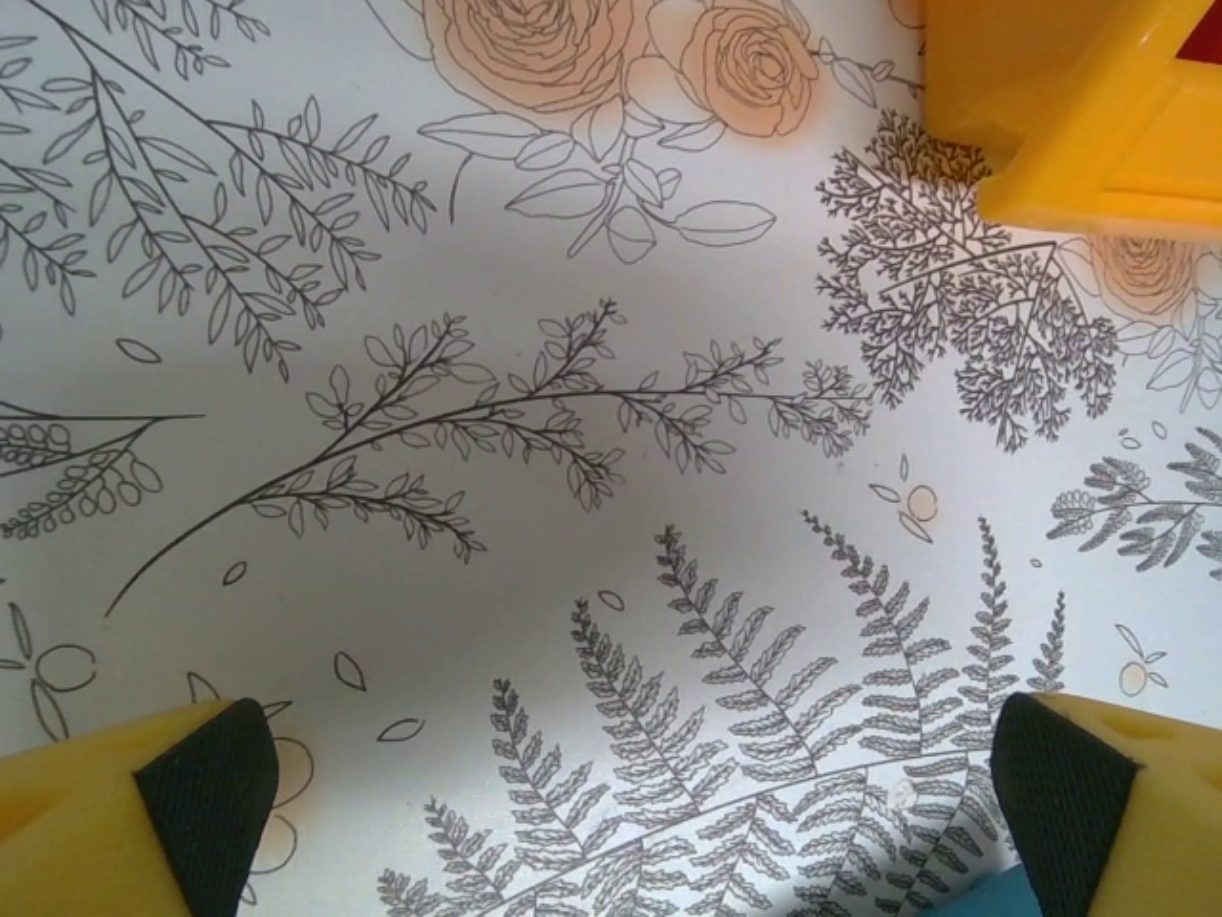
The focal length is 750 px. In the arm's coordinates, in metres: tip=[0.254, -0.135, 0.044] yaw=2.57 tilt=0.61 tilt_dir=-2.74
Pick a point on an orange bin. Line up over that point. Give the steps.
Orange bin: at (1089, 100)
Where the gripper would land: (560, 675)
Error right in the picture ≈ 0.069 m
Error up in the picture ≈ 0.086 m
Picture right, in the arm's axes = (cos(yaw), sin(yaw)) = (cos(2.57), sin(2.57)) = (-0.841, 0.541)
Picture up, in the arm's axes = (-sin(yaw), cos(yaw)) = (-0.541, -0.841)
Move = error right × picture right + error up × picture up = 0.069 × (-0.841, 0.541) + 0.086 × (-0.541, -0.841) = (-0.105, -0.035) m
New position = tip + move = (0.254, -0.135) + (-0.105, -0.035) = (0.149, -0.170) m
Length of the move = √((-0.105)² + (-0.035)²) = 0.111 m
Lined up before moving (within 0.02 m)? 0.111 ≥ 0.02, so no
